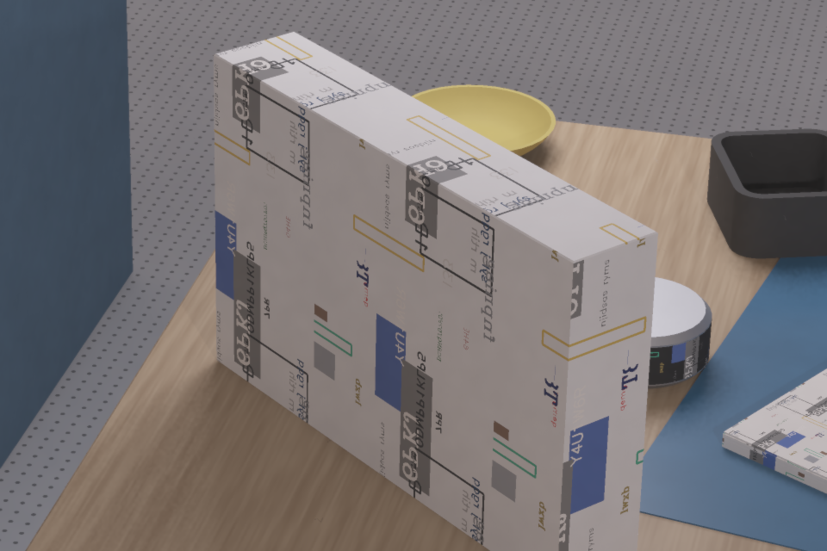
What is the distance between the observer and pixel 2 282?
3.390 m

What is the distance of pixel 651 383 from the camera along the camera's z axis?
180.4 centimetres

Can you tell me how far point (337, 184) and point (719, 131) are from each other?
268.6 cm

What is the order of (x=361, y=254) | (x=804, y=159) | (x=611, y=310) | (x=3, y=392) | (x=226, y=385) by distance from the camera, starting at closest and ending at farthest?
(x=611, y=310), (x=361, y=254), (x=226, y=385), (x=804, y=159), (x=3, y=392)

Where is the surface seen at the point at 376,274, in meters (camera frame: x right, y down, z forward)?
(-0.020, -0.001, 1.666)

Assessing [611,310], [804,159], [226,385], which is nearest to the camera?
[611,310]

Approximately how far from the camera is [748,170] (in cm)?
203.6

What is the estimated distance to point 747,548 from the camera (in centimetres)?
166.1

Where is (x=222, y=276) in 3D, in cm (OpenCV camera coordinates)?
(-11.2, 0.1, 179.7)

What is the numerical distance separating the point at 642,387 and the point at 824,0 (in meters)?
3.229

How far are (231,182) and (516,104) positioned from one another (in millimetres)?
411

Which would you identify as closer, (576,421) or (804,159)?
(576,421)

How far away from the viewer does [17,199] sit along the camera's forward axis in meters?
3.406

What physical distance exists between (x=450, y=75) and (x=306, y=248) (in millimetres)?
2762

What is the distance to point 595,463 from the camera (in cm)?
159.2

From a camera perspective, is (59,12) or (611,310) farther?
(59,12)

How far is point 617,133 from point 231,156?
1.467ft

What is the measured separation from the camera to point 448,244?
160.3 centimetres

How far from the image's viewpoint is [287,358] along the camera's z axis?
1.765 metres

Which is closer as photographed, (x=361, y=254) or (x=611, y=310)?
(x=611, y=310)

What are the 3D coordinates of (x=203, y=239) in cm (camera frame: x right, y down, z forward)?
(-27.3, -4.7, 398.3)

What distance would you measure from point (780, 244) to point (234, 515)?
0.459 metres

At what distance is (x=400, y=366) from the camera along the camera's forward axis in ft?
5.487
